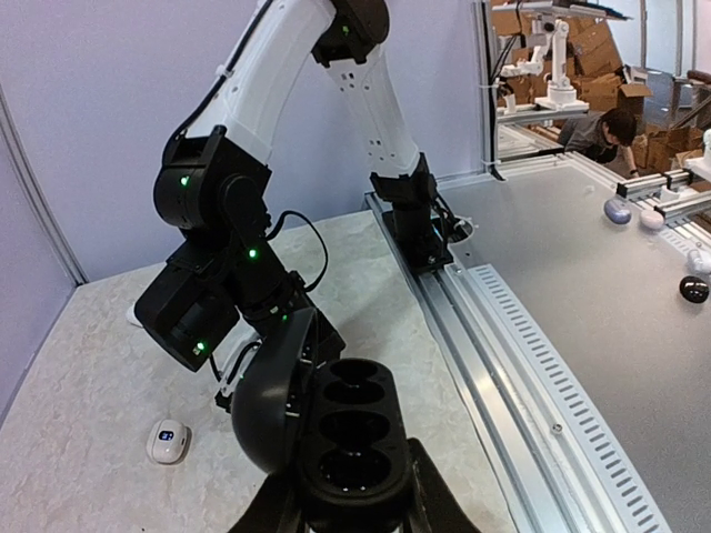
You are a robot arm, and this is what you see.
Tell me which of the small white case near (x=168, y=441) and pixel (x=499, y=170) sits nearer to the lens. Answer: the small white case near (x=168, y=441)
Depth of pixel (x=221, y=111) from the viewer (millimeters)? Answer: ~249 millimeters
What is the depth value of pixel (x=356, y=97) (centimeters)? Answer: ~41.7 centimeters
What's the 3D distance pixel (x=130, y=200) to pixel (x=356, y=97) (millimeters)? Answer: ~573 millimeters
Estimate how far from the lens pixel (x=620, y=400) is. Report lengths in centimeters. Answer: ~31.2 centimeters
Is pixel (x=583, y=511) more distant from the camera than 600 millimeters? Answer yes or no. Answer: no
